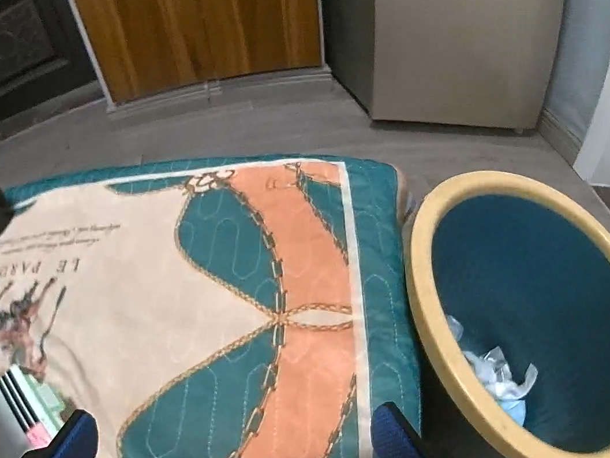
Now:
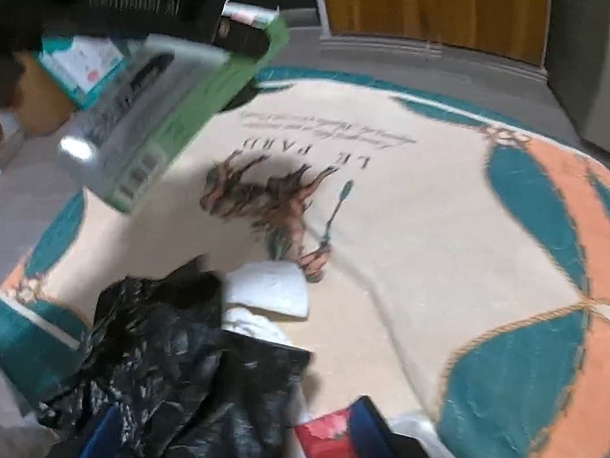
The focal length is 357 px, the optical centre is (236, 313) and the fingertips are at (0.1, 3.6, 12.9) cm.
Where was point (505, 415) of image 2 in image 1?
[188, 451]
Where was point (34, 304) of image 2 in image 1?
out of view
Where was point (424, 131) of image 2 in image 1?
[129, 211]
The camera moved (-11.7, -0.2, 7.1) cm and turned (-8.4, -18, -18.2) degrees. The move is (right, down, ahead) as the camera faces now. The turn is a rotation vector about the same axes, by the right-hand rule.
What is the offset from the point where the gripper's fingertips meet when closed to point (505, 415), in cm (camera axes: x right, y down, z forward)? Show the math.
Match in image 1: (188, 451)
Lens distortion: too large to triangulate
Estimated depth ≈ 13.2 cm
Right of the camera ≈ 13.2 cm
Down from the camera ≈ 5.0 cm
From the fingertips = (right, down, depth) − fingertips = (13.2, 5.0, 13.2) − (0.1, 3.6, 12.9) = (13.1, 1.4, 0.3) cm
Between the fingers? no
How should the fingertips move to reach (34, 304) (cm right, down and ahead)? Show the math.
Match in image 1: out of view, so can't triangulate
Estimated depth ≈ 25.2 cm
Right of the camera ≈ -16.1 cm
Down from the camera ≈ -0.8 cm
From the fingertips = (right, down, depth) − fingertips = (-16.1, -0.8, 25.2) − (0.1, 3.6, 12.9) = (-16.2, -4.4, 12.3) cm
Between the fingers? no
